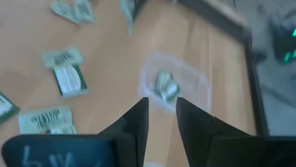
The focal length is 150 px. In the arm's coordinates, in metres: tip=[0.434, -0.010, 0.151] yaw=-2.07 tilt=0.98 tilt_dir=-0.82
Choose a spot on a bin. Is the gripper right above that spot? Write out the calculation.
Bin: at (193, 87)
Where the gripper would land: (111, 144)
Error right in the picture ≈ 0.172 m
Error up in the picture ≈ 0.136 m
Picture right, in the arm's axes = (cos(yaw), sin(yaw)) = (cos(-2.07), sin(-2.07)) = (-0.479, -0.878)
Picture up, in the arm's axes = (-sin(yaw), cos(yaw)) = (0.878, -0.479)
Move = error right · picture right + error up · picture up = 0.172 · (-0.479, -0.878) + 0.136 · (0.878, -0.479) = (0.037, -0.216) m
Goal = tip + move = (0.434, -0.010) + (0.037, -0.216) = (0.471, -0.226) m
Distance to move = √(0.037² + (-0.216)²) = 0.219 m
Lined up (within 0.02 m)? 0.219 ≥ 0.02, so no
